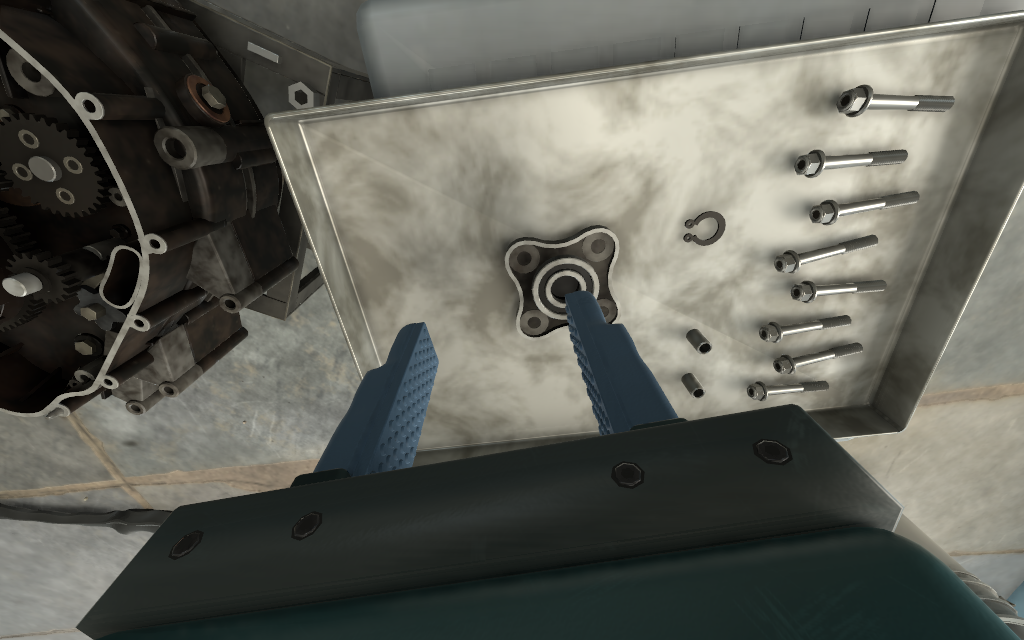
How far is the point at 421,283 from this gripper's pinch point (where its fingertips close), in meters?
0.065

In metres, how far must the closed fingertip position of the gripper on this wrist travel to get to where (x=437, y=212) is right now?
0.068

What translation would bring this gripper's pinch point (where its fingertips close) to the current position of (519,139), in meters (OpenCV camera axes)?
(0.008, -0.082, 0.014)

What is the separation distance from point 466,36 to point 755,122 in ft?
0.417

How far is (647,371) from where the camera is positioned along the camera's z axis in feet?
0.314

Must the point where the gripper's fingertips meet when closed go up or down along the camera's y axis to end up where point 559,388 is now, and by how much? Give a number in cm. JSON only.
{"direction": "down", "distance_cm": 3.8}

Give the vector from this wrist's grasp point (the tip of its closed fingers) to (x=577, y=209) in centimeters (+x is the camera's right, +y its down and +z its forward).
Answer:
(3.6, -5.6, 2.9)

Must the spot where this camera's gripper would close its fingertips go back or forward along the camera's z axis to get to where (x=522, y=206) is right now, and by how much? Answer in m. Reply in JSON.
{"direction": "forward", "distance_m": 0.027}

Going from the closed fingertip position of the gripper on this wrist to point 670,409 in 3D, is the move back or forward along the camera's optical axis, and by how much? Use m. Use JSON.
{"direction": "back", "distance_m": 0.070}

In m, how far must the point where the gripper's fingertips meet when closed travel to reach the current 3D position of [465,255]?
0.055

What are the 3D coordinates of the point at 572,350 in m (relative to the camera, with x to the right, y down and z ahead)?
(0.035, 0.017, 0.218)

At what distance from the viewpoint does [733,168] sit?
0.174m

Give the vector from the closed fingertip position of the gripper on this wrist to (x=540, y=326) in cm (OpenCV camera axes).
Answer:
(2.0, 0.0, 5.1)

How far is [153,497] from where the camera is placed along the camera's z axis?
3.276ft

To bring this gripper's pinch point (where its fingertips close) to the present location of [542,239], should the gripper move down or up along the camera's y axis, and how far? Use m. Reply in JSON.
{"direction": "up", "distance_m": 0.043}

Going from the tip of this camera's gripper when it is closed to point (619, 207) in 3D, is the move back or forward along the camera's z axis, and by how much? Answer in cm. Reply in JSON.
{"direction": "forward", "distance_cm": 2.9}

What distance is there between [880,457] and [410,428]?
1.351 m

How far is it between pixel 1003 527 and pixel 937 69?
1.768 meters

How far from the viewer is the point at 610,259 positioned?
188mm

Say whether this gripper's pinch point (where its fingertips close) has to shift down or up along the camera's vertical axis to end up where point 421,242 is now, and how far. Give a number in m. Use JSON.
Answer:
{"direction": "up", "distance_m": 0.042}
